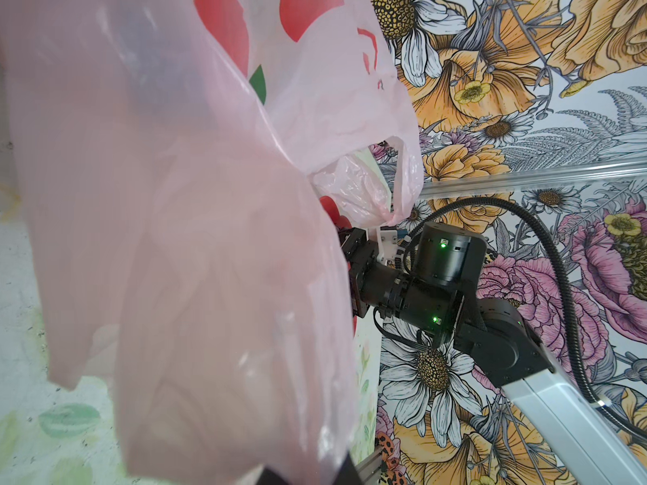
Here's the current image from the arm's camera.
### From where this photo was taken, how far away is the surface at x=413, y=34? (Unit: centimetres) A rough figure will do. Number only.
50

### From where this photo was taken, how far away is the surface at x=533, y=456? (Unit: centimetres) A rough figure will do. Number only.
65

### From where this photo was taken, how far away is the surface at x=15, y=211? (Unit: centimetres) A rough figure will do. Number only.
16

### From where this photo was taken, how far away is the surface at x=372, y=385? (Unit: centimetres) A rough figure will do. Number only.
73

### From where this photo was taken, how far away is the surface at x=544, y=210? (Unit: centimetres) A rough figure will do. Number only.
79

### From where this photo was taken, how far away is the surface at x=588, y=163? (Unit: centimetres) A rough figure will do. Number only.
75

